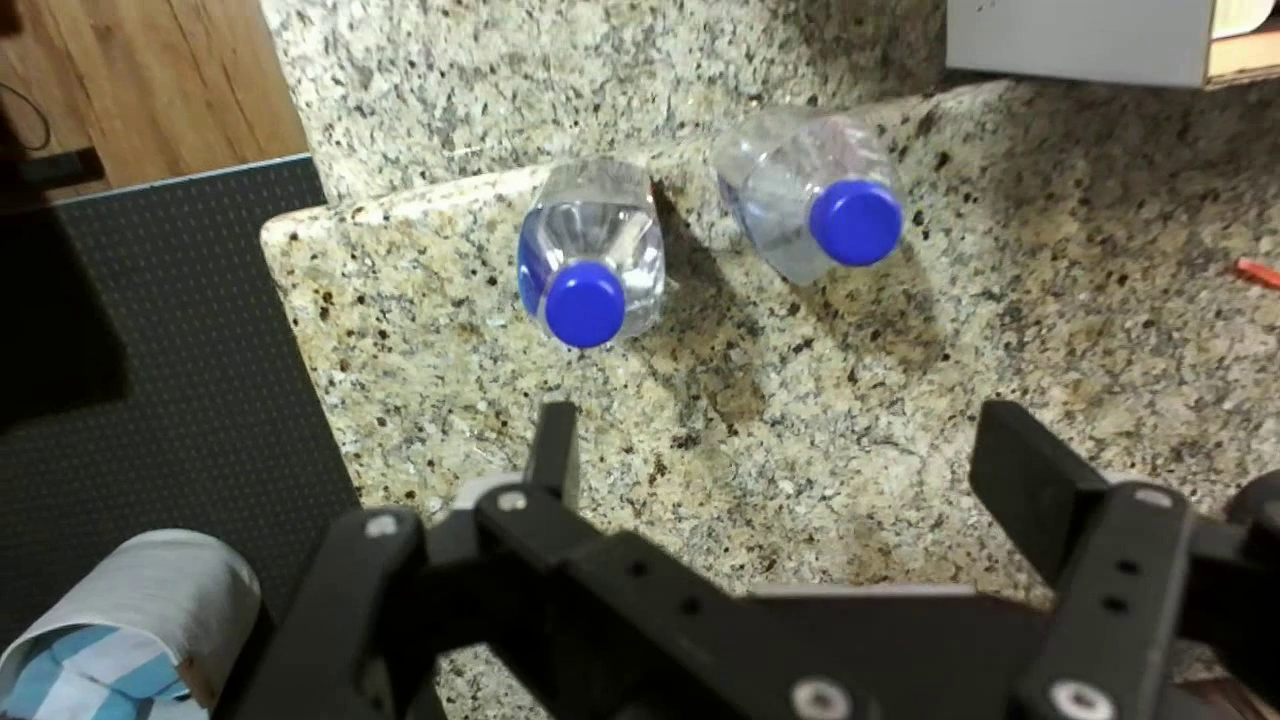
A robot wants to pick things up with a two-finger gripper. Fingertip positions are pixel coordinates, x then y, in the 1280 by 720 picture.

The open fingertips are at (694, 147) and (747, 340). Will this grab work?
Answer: No

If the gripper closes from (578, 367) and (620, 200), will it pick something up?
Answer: Yes

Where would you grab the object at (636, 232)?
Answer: [[494, 263], [682, 286]]

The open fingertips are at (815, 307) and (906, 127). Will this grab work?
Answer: Yes

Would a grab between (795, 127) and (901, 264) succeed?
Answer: Yes

